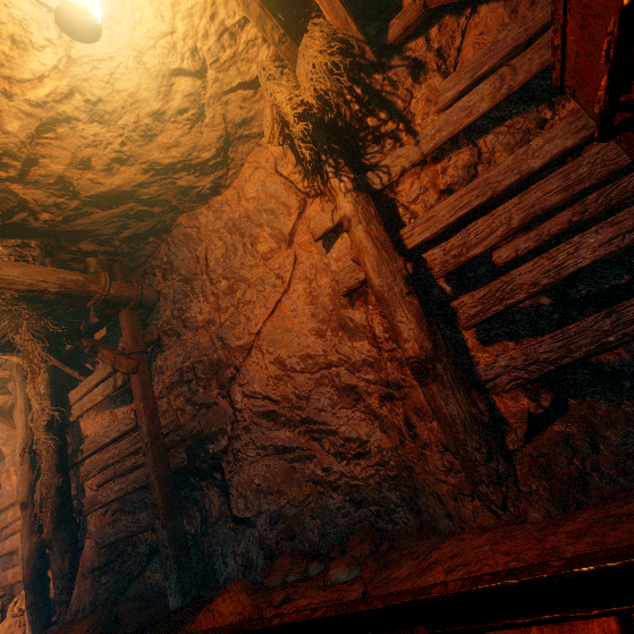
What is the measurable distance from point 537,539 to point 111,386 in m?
5.64

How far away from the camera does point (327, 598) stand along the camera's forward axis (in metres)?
2.41

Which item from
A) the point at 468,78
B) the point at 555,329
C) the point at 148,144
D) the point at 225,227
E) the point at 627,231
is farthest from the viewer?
the point at 225,227

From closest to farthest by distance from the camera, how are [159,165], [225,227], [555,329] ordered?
[555,329] → [159,165] → [225,227]

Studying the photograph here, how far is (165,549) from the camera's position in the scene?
4105mm

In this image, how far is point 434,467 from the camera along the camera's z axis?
2862 millimetres

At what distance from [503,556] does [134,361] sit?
14.5 ft

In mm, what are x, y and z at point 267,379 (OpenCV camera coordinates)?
(-578, 716, 4168)

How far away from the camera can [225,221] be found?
492 centimetres

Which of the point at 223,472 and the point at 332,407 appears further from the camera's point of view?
the point at 223,472

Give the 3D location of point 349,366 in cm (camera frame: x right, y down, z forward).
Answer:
(34, 52, 380)

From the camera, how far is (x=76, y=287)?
4.45 m

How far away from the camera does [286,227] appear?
4410mm

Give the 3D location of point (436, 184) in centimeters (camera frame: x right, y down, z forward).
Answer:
(109, -122, 334)

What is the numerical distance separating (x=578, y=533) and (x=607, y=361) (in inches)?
52.7

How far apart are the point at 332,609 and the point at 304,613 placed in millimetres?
156

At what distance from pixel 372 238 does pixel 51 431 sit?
20.4ft

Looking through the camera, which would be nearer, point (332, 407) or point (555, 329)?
point (555, 329)

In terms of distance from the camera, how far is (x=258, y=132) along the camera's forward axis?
4287 millimetres

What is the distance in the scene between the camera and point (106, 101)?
3370 mm

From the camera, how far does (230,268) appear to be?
4.80 meters

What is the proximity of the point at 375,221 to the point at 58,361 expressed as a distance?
577 cm
